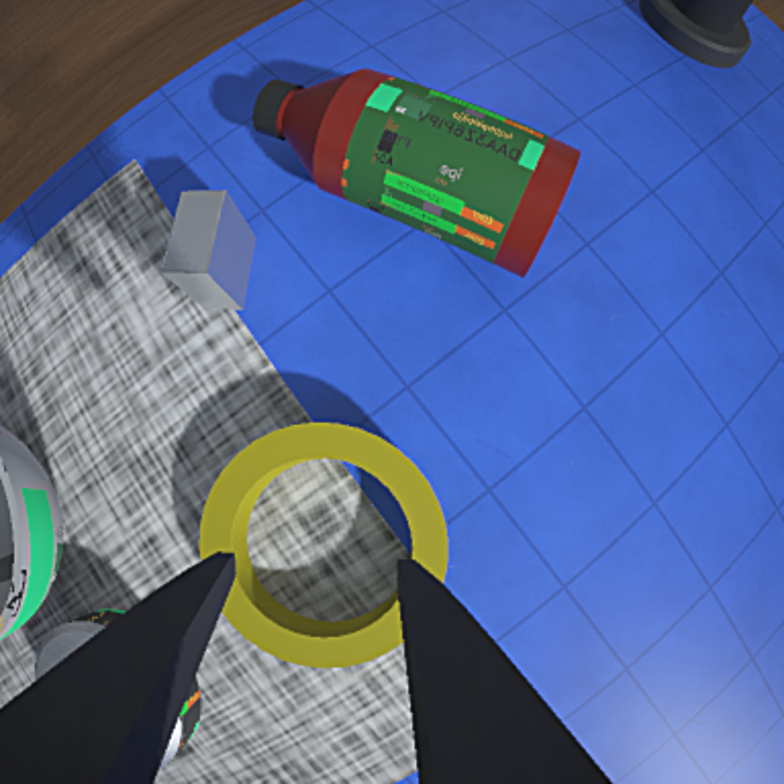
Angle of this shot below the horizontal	81 degrees
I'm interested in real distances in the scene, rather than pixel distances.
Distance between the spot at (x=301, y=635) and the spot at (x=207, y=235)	17.0 cm
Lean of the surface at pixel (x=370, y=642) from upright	89 degrees
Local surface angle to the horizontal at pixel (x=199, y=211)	0 degrees
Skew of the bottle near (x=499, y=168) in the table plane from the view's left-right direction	27 degrees
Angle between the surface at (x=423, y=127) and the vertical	79 degrees
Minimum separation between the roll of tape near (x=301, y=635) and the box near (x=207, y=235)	6.5 cm
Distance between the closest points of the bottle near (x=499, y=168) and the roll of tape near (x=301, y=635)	8.9 cm
